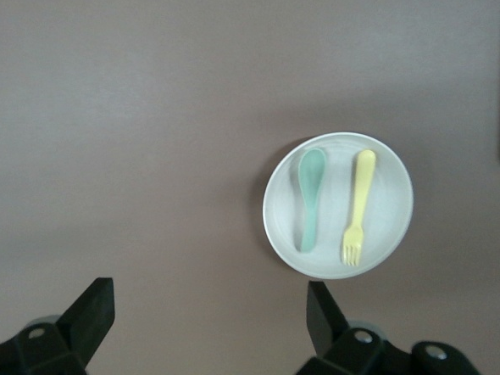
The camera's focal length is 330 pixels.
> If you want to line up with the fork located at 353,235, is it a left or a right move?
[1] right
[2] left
[1]
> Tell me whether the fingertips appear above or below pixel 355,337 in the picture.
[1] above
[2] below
[1]
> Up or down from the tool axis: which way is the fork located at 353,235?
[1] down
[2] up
[1]
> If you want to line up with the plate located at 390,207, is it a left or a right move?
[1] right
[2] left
[1]
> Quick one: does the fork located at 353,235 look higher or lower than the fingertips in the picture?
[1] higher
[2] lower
[1]
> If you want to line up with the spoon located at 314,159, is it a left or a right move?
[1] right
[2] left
[1]
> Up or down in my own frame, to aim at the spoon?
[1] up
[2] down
[1]
